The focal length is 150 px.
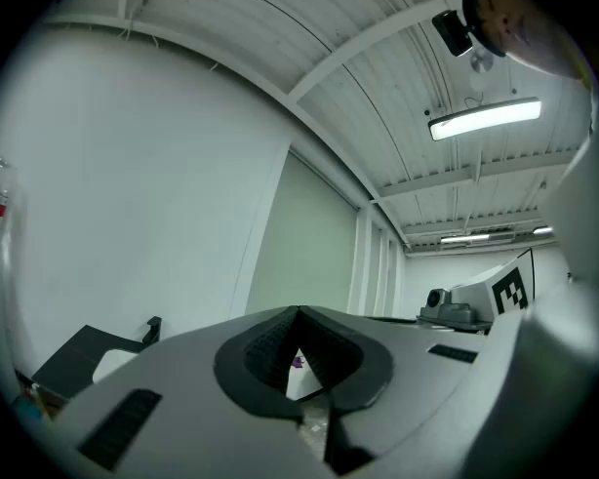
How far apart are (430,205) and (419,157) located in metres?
1.364

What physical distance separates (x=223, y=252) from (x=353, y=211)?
211.1 centimetres

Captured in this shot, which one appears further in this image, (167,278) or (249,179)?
(249,179)

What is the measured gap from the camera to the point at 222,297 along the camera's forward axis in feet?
2.583

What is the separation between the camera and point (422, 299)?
11.783 feet

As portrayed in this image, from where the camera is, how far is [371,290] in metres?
2.530

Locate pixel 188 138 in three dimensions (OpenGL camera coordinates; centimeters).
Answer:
(-70.1, 64.2, -68.3)

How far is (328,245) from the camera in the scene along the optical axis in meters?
1.783

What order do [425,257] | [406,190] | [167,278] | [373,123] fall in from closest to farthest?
[167,278] < [373,123] < [406,190] < [425,257]

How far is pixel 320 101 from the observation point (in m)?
1.194

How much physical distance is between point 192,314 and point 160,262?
0.329 meters

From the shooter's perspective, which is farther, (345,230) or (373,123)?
(345,230)

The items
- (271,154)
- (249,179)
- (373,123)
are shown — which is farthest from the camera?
(373,123)

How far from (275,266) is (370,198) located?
6.836 feet

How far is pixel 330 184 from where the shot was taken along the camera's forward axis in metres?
1.924

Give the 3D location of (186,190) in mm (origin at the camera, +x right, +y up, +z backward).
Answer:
(-642, 276, -692)

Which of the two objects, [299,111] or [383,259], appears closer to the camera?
[299,111]

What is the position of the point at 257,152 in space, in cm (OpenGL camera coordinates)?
(-32.8, 67.5, -101.6)

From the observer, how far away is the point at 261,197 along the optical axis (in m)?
1.019

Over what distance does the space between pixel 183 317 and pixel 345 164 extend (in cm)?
235.8

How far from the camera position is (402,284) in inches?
151.70

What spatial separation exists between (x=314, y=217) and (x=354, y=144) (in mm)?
1110

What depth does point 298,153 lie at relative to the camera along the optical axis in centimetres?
155.6
